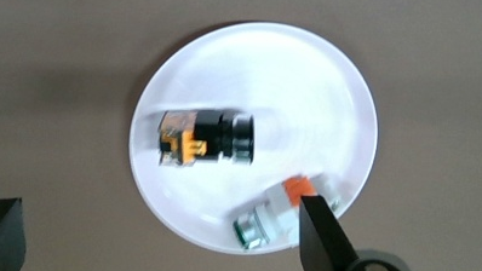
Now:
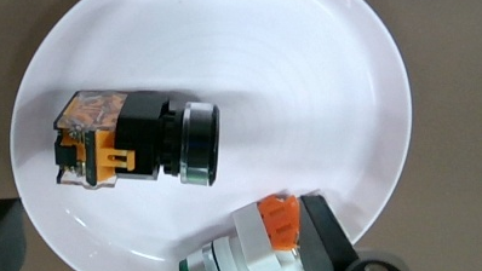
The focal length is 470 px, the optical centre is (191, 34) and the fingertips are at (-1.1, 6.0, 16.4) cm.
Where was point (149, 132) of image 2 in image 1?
[213, 132]
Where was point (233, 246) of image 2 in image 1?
[267, 208]
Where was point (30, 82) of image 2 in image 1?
[141, 105]
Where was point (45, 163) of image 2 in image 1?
[150, 154]
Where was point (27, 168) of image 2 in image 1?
[141, 155]
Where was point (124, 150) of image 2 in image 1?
[199, 142]
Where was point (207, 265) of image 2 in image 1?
[251, 223]
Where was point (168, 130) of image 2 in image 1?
[224, 131]
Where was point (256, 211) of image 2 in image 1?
[281, 187]
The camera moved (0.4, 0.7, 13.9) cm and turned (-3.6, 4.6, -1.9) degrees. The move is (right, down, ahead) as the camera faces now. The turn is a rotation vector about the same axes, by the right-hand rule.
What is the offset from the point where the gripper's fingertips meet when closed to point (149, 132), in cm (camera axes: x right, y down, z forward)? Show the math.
Match in image 1: (213, 132)
Lens distortion: small, but the point shifts too little to triangulate reliably
Depth by eye ≈ 18.8 cm
Right of the camera = (x - centre x) * depth / focal length = (149 - 191) * 18.8 / 470 = -1.7 cm
Down from the camera = (y - centre y) * depth / focal length = (132 - 34) * 18.8 / 470 = 3.9 cm
From the fingertips = (right, down, depth) - fingertips = (-1.7, 3.9, 18.8) - (-1.1, 6.0, 16.4) = (-0.6, -2.1, 2.4) cm
Is that point where the fingertips would close? no
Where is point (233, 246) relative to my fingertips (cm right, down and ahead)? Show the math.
Match in image 1: (267, 208)
Lens distortion: small
Without the rotation = (267, 208) rotated by (3.6, -4.6, 1.9) degrees = (222, 175)
Parallax in y = 175 - 246 = -71 px
Pixels from centre = 175 - 34 = 141 px
Depth = (focal length * move down - pixels from centre * move ahead) / parallax = (470 * 0.7 - 141 * 13.9) / (-71) = (329 - 1959.9) / (-71) = -1630.9 / (-71) = 23.0 cm
Right of the camera = (x - centre x) * depth / focal length = (233 - 191) * 23.0 / 470 = 2.1 cm
Down from the camera = (y - centre y) * depth / focal length = (246 - 34) * 23.0 / 470 = 10.4 cm
From the fingertips = (right, down, depth) - fingertips = (2.1, 10.4, 23.0) - (-1.1, 6.0, 16.4) = (3.2, 4.4, 6.6) cm
Is that point where the fingertips would close? no
